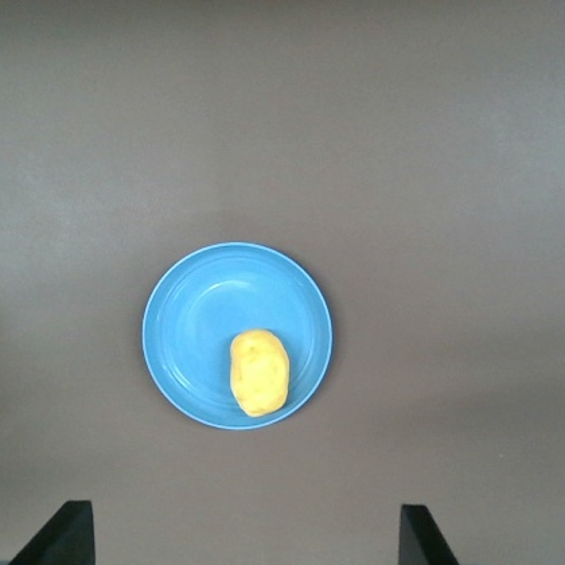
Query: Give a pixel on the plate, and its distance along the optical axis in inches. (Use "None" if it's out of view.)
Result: (189, 336), 22 inches
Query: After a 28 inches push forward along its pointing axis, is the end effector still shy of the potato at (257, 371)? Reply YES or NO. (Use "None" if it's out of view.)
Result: NO
